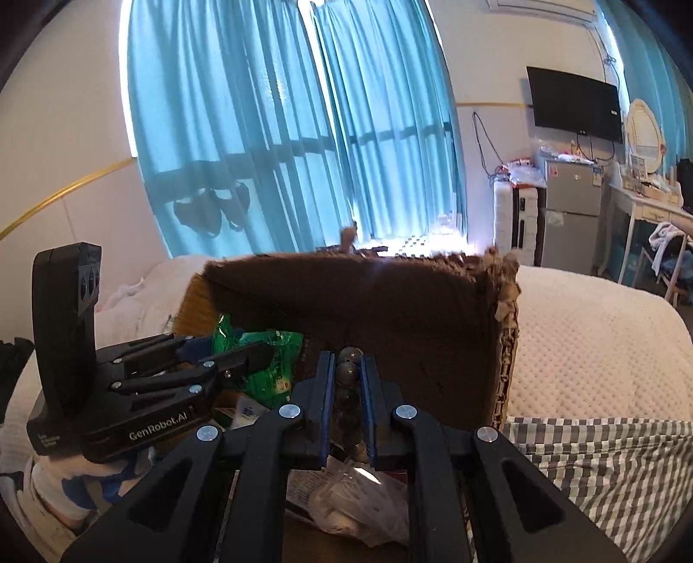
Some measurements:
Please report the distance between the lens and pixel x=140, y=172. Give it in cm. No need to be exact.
About 69 cm.
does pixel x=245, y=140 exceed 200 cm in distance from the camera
No.
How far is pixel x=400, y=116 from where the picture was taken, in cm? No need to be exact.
About 157 cm.
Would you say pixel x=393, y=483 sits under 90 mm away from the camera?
No.
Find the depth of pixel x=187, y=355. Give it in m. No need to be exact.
About 0.14 m.
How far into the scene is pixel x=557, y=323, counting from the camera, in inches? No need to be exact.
About 10 in.
